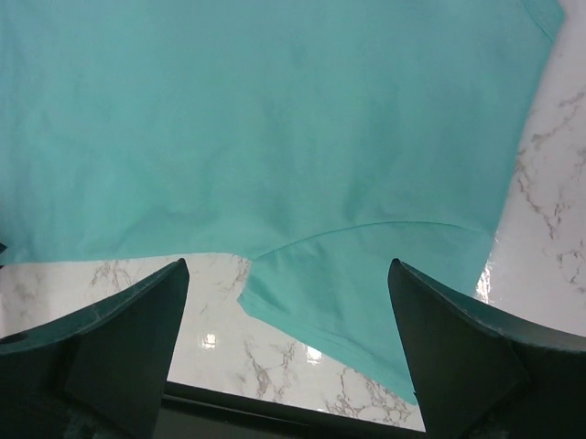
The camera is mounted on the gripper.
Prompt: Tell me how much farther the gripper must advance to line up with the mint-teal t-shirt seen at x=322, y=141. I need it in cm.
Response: The mint-teal t-shirt seen at x=322, y=141 is 14.9 centimetres ahead.

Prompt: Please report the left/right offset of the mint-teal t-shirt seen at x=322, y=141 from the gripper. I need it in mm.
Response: About 28 millimetres to the right, I think.

